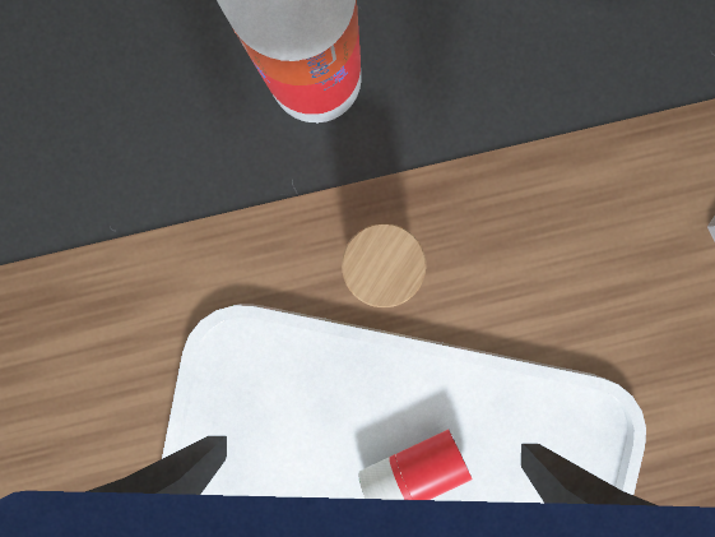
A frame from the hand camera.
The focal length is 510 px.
Query: How far is it from the bottle near column 295, row 21 over to the battery near column 417, row 471, in mm? Answer in a sentence.
Result: Between the bottle near column 295, row 21 and the battery near column 417, row 471, the distance is 192 millimetres.
Query: How far is it from the tray near column 381, row 404 over to the cylinder near column 384, row 265, in mm? Answer in a sentence.
Result: Between the tray near column 381, row 404 and the cylinder near column 384, row 265, the distance is 93 millimetres.
Query: How far is it from the surface at column 662, row 89 over to the surface at column 208, row 336, in mm? Answer in a sentence.
Result: Between the surface at column 662, row 89 and the surface at column 208, row 336, the distance is 264 millimetres.
Query: How far is it from the surface at column 626, row 406 over to the surface at column 537, row 324, in mm? Answer in a sentence.
Result: Between the surface at column 626, row 406 and the surface at column 537, row 324, the distance is 59 millimetres.
Query: How far is it from the surface at column 412, row 314 over to the surface at column 349, row 194, in mm? Answer in a sentence.
Result: Between the surface at column 412, row 314 and the surface at column 349, row 194, the distance is 69 millimetres.
Query: What is the distance between the camera and the tray near column 381, row 404, in mm? Answer in a sentence.
Result: The tray near column 381, row 404 lies at roughly 259 millimetres from the camera.
